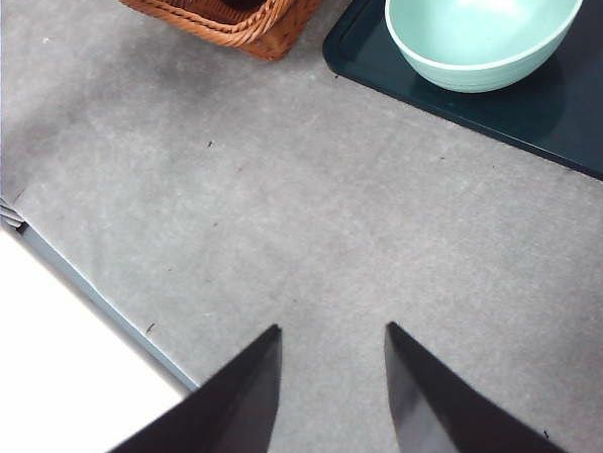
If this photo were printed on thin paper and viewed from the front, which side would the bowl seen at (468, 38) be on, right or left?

Right

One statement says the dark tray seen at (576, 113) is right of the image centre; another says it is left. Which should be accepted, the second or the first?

The first

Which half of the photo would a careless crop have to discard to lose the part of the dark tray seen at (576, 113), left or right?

Right

